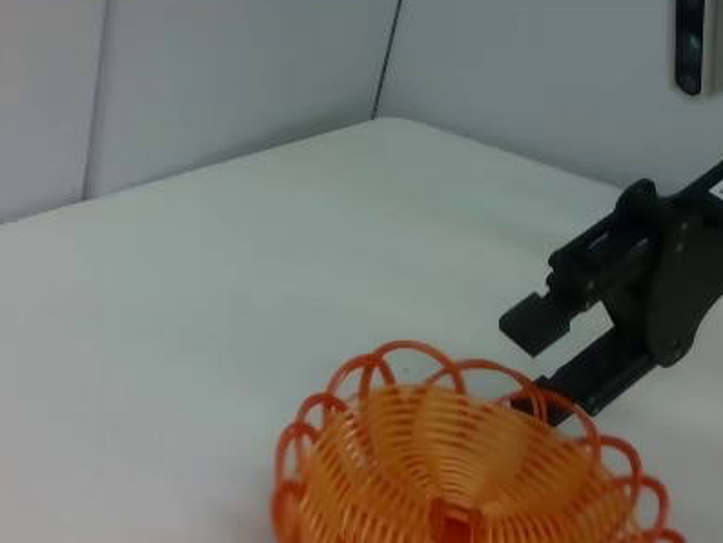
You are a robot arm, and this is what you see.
basket position in the image ... (474, 534)
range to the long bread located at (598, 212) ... Not in frame.
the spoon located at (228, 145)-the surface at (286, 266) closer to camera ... No spoon in view.
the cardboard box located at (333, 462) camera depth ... Not found.
